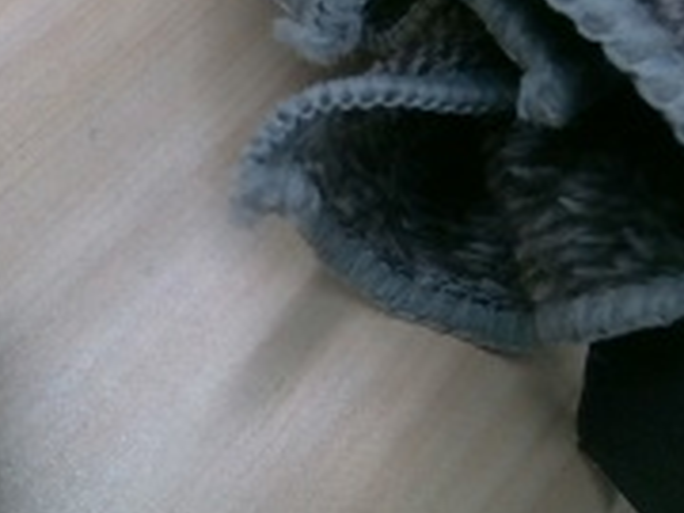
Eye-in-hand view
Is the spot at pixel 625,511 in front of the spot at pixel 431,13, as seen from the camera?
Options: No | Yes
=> No
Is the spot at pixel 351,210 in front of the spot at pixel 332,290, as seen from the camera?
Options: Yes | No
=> Yes
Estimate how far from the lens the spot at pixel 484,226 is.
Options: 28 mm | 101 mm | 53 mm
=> 101 mm
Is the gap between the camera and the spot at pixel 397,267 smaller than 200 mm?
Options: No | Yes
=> Yes
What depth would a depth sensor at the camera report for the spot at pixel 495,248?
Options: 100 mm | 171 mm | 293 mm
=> 100 mm
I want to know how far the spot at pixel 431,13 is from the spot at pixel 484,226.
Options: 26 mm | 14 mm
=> 26 mm
